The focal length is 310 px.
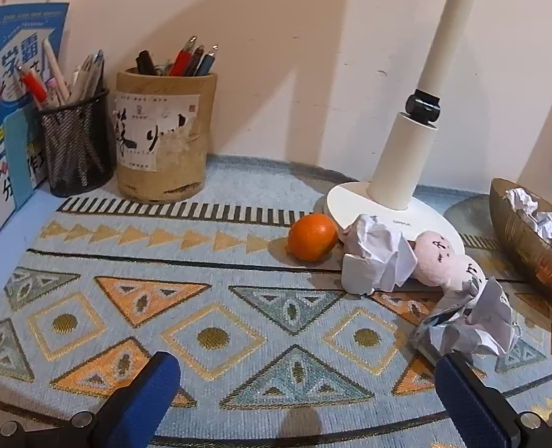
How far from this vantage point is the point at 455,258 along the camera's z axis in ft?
0.683

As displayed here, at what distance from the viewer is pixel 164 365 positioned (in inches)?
3.61

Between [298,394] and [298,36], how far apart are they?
1.052ft

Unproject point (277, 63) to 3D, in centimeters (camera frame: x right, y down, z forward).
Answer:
(-0.2, -17.2, 29.7)

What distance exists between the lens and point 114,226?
0.781 ft

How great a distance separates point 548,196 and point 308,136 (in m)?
0.478

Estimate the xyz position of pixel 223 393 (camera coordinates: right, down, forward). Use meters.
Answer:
(-0.029, 0.086, 0.138)

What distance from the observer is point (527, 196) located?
30.8 cm

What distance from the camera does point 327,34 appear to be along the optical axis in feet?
0.916

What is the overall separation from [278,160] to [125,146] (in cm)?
18.0

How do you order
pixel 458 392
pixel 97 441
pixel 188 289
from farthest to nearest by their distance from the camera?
pixel 188 289
pixel 458 392
pixel 97 441

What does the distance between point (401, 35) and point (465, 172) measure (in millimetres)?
219

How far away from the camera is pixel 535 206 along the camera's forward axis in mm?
309

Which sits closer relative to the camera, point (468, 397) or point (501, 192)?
point (468, 397)

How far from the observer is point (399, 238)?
20.2 cm

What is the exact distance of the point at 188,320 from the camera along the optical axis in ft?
0.574

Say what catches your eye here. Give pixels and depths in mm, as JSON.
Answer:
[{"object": "orange", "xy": [312, 244], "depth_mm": 221}, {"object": "lamp pole", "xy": [438, 58], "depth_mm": 231}]
